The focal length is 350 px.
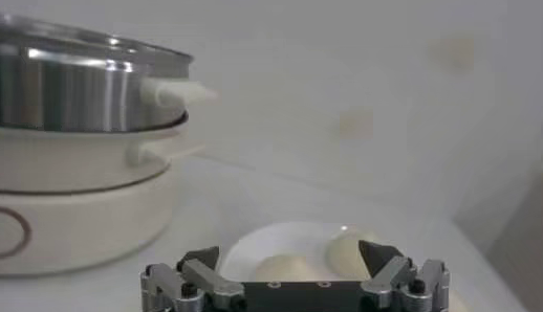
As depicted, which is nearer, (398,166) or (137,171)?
(137,171)

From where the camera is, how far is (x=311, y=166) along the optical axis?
0.699m

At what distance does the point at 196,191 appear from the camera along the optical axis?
595mm

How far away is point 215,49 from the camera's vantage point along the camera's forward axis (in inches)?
27.44

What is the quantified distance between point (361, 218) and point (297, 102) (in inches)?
9.97

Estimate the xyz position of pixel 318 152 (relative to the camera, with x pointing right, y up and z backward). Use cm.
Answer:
(9.3, 0.7, -69.2)

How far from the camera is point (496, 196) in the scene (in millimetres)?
654

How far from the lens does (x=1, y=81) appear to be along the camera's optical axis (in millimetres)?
246

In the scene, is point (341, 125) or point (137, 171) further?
point (341, 125)

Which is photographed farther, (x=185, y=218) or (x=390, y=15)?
(x=390, y=15)

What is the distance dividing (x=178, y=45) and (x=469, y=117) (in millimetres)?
574

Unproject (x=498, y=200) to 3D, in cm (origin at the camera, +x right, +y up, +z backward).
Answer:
(43.9, -8.6, -65.5)

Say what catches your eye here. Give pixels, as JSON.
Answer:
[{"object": "baozi", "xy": [283, 266]}]

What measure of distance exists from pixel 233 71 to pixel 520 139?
0.556 meters

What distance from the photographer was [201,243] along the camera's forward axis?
446mm

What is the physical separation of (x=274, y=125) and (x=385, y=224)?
0.935 ft

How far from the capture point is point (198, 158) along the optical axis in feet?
2.393

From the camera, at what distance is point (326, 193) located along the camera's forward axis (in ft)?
2.305
